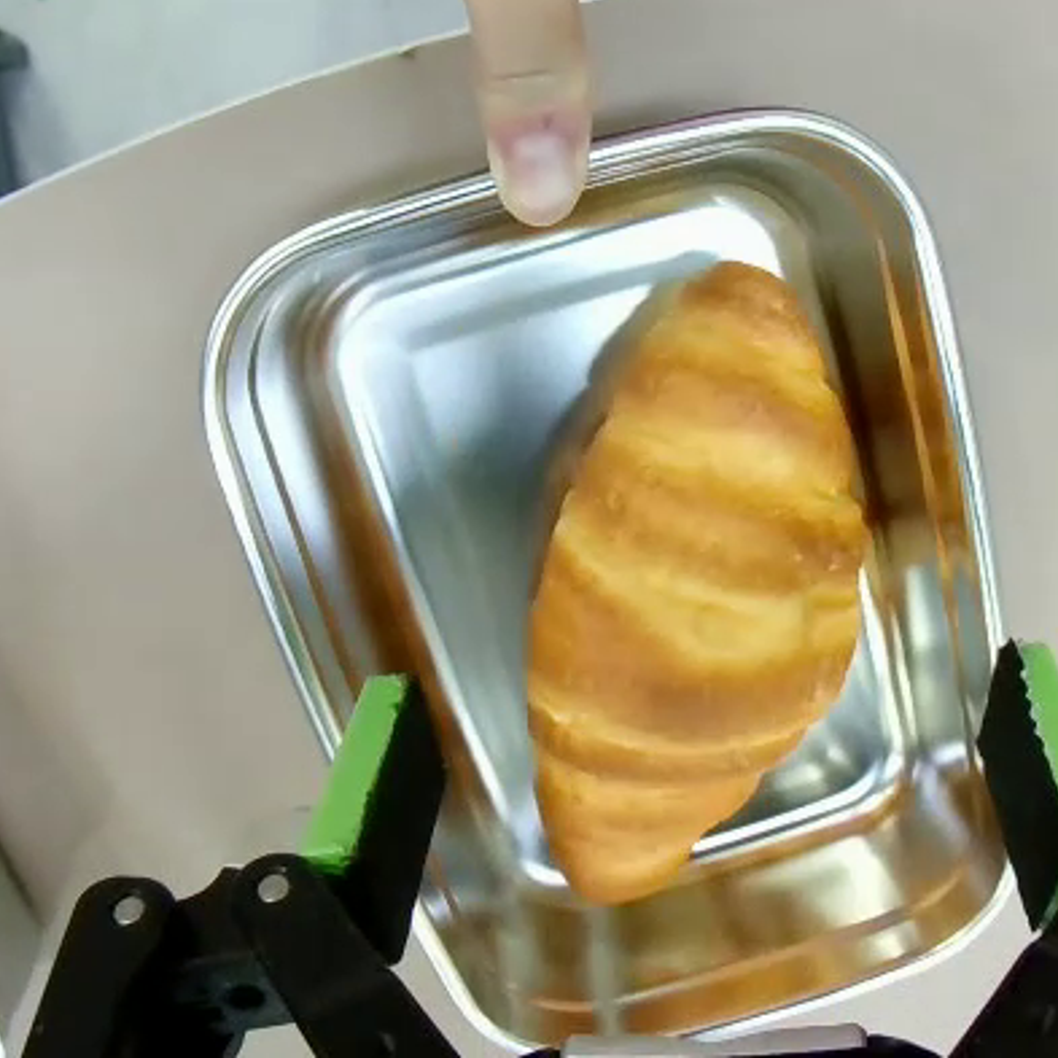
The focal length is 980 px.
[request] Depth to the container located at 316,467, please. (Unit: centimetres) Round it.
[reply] Estimated at 19 cm.
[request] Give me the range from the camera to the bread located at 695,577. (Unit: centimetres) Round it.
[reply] About 18 cm from the camera.
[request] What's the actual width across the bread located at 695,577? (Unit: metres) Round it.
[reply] Around 0.06 m across.
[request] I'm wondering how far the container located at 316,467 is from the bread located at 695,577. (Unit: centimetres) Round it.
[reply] Looks like 8 cm.
